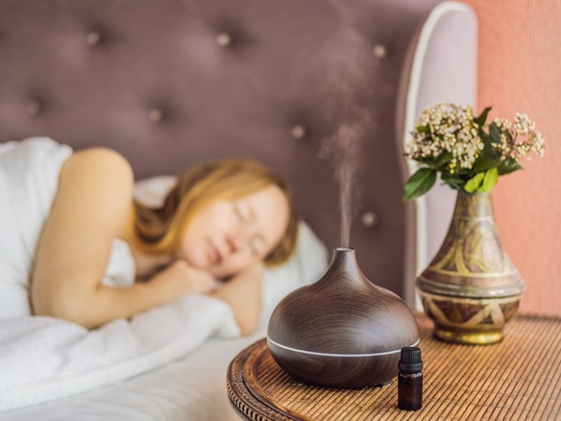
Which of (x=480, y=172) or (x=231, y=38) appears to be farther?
(x=231, y=38)

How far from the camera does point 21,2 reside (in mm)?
1506

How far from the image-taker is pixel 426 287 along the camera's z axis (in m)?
0.89

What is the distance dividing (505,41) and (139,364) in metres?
0.97

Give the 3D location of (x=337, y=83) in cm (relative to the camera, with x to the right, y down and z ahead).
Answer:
(13, -28, 139)

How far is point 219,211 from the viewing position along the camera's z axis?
134 centimetres

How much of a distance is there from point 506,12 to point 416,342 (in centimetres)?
87

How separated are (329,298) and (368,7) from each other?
87 centimetres

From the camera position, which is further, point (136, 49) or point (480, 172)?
point (136, 49)

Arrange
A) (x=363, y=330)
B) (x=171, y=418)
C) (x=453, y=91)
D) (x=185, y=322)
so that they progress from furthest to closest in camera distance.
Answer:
(x=453, y=91) > (x=185, y=322) > (x=171, y=418) > (x=363, y=330)

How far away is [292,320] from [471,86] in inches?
32.6

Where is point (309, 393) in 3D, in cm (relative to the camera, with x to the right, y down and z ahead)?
(3, 20, 69)

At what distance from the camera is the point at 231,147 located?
145 cm

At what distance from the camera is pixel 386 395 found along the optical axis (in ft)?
2.25

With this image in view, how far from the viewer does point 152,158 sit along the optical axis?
4.91 feet

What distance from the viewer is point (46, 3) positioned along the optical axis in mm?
1500

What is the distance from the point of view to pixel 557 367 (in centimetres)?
79

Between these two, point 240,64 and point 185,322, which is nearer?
point 185,322

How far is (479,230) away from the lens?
2.88 ft

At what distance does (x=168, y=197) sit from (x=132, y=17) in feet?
1.45

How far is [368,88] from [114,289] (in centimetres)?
69

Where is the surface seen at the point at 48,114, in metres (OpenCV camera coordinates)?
(-0.56, -0.23, 1.51)

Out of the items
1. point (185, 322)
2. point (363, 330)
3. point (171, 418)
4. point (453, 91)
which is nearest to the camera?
point (363, 330)
